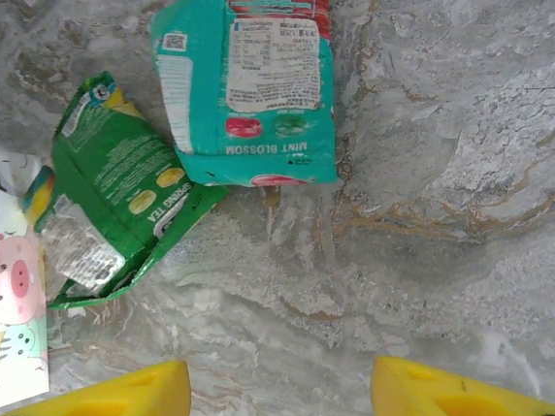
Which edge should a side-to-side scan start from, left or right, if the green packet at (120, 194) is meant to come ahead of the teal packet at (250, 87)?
left
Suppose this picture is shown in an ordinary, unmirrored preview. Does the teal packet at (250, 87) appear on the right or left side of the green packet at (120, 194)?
right
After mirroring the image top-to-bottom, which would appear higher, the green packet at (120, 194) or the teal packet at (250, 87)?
the green packet
